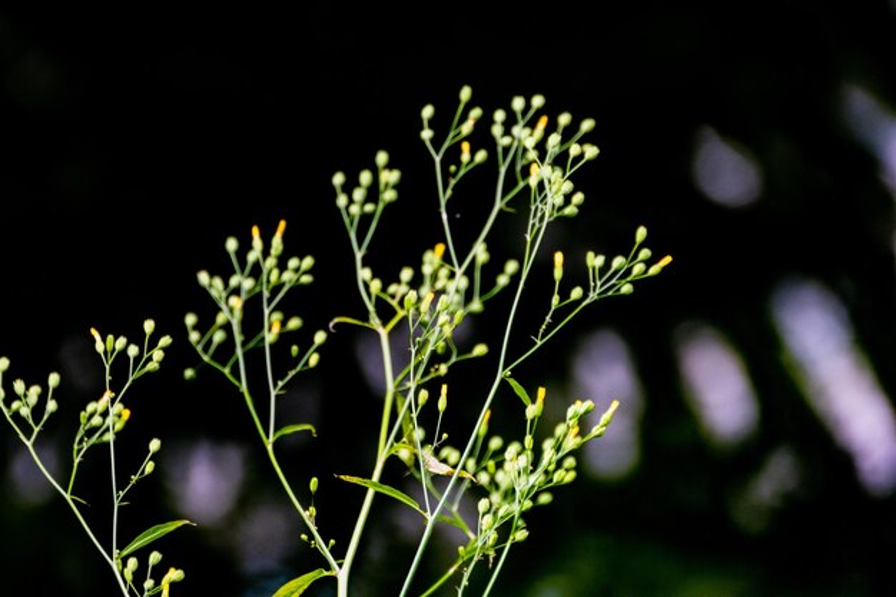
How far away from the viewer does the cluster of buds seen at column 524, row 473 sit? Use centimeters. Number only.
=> 74.7
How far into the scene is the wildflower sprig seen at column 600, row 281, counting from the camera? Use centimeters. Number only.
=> 79.9
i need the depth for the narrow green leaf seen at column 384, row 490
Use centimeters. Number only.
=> 72.4
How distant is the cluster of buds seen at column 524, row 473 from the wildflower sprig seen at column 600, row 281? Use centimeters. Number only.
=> 11.9
